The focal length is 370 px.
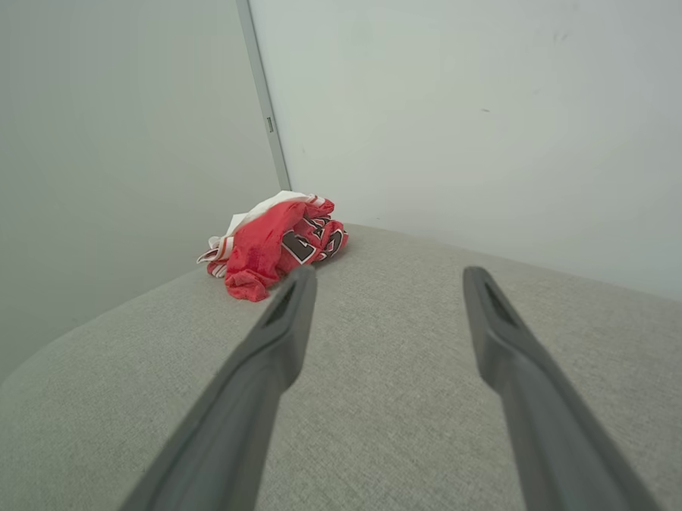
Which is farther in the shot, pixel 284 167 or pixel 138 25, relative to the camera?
pixel 284 167

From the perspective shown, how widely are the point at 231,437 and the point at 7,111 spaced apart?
849mm

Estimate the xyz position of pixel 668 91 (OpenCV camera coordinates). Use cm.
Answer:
(36.4, -18.4, 36.2)

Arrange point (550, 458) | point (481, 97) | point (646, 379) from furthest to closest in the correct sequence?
point (481, 97)
point (646, 379)
point (550, 458)

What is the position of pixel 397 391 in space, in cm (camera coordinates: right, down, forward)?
(4.1, 9.9, 26.6)

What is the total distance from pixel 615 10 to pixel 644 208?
0.772 ft

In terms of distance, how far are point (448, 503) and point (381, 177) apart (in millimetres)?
641

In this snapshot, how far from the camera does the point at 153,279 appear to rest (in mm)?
880

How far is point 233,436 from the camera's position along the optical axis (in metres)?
0.07

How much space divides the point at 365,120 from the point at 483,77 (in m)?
0.27

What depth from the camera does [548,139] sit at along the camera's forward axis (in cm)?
48.1

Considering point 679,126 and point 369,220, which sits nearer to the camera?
point 679,126

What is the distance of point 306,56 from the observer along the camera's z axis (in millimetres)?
795

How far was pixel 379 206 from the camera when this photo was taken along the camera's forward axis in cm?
80.1

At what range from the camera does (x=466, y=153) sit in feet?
1.93

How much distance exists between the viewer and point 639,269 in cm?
44.6

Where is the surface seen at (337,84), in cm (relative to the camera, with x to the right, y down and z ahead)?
(-0.5, -34.7, 75.6)

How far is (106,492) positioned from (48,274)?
65.0 centimetres

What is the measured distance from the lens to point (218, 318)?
41.1 centimetres

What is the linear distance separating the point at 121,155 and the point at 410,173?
1.887 feet

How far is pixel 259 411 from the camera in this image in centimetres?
7.3

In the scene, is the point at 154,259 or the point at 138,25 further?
the point at 154,259

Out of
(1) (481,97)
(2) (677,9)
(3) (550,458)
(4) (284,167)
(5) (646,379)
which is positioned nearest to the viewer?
(3) (550,458)
